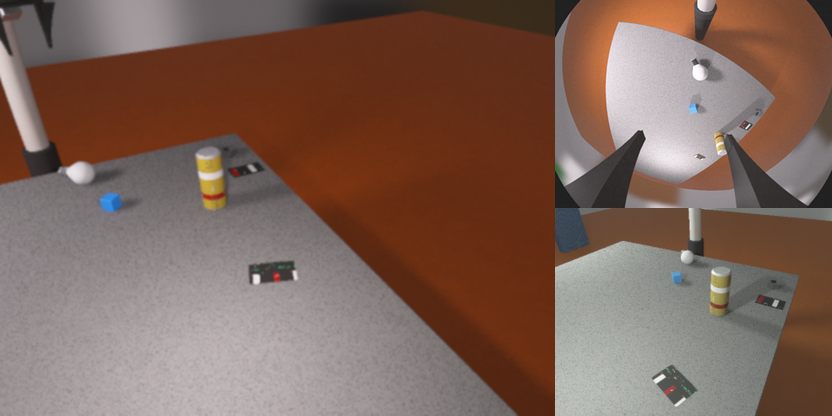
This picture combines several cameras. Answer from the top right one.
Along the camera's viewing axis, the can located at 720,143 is 44.1 centimetres out.
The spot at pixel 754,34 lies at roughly 70.8 centimetres from the camera.
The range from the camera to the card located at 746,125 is 49.8 centimetres.
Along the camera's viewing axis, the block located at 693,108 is 41.7 centimetres out.
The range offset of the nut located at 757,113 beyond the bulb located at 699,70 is 13.1 centimetres.
